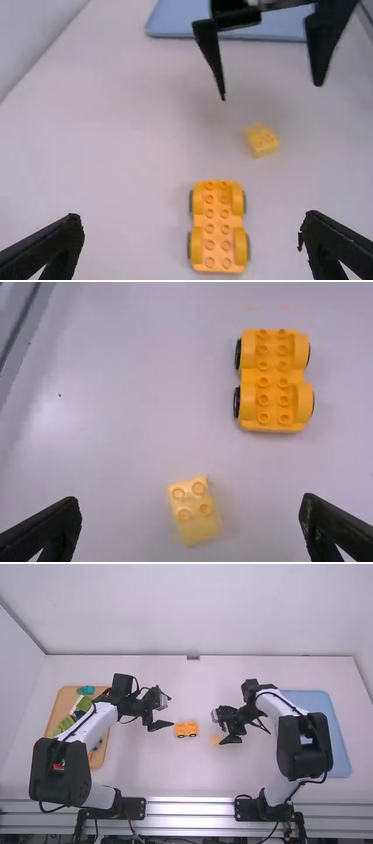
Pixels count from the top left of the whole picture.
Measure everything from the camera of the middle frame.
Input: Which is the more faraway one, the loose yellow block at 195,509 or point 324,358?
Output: point 324,358
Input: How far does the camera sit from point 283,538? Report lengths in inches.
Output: 6.9 in
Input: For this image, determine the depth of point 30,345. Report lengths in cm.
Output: 25.3 cm
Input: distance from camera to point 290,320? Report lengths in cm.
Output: 23.4 cm
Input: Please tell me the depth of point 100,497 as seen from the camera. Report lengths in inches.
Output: 7.8 in
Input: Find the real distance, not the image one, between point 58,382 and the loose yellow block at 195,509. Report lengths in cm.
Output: 18.8 cm
